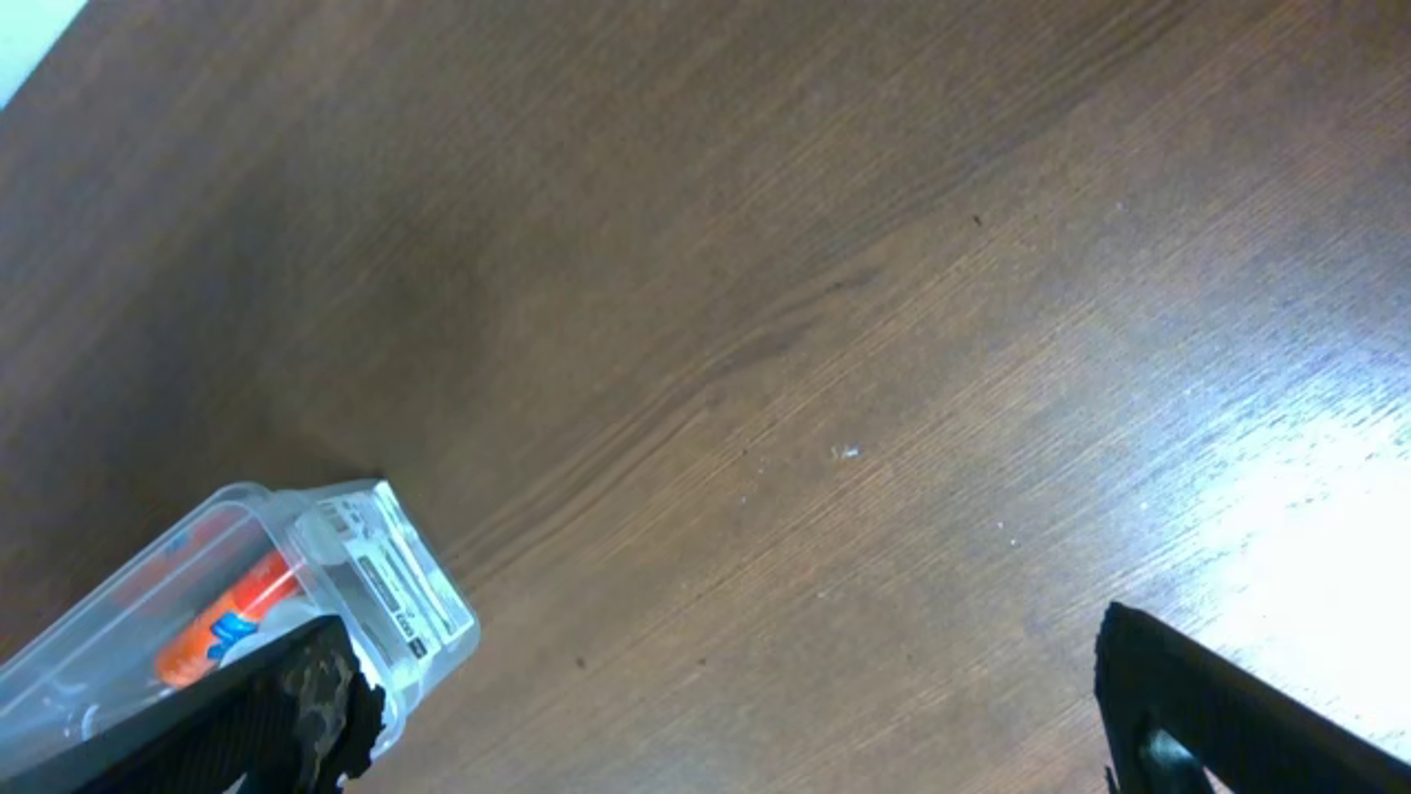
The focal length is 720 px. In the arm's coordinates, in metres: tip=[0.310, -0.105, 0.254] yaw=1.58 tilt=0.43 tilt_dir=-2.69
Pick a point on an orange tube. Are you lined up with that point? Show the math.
Orange tube: pixel (267, 585)
Where the gripper would land: (804, 442)
Error right in the image ≈ -0.270 m
Error up in the image ≈ -0.076 m
Image right, in the arm's axes = (cos(yaw), sin(yaw)) = (cos(1.58), sin(1.58)) = (-0.009, 1.000)
Image up, in the arm's axes = (-sin(yaw), cos(yaw)) = (-1.000, -0.009)
Move = error right × image right + error up × image up = -0.270 × (-0.009, 1.000) + (-0.076) × (-1.000, -0.009) = (0.078, -0.269) m
Goal = tip + move = (0.310, -0.105) + (0.078, -0.269) = (0.388, -0.374) m
Distance to move = √(0.078² + (-0.269)²) = 0.280 m
Lined up (within 0.02 m)? 0.280 ≥ 0.02, so no
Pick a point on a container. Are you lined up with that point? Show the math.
Container: pixel (389, 596)
Where the gripper would land: (804, 442)
Error right in the image ≈ -0.195 m
Error up in the image ≈ -0.073 m
Image right, in the arm's axes = (cos(yaw), sin(yaw)) = (cos(1.58), sin(1.58)) = (-0.009, 1.000)
Image up, in the arm's axes = (-sin(yaw), cos(yaw)) = (-1.000, -0.009)
Move = error right × image right + error up × image up = -0.195 × (-0.009, 1.000) + (-0.073) × (-1.000, -0.009) = (0.075, -0.194) m
Goal = tip + move = (0.310, -0.105) + (0.075, -0.194) = (0.385, -0.299) m
Distance to move = √(0.075² + (-0.194)²) = 0.208 m
Lined up (within 0.02 m)? 0.208 ≥ 0.02, so no
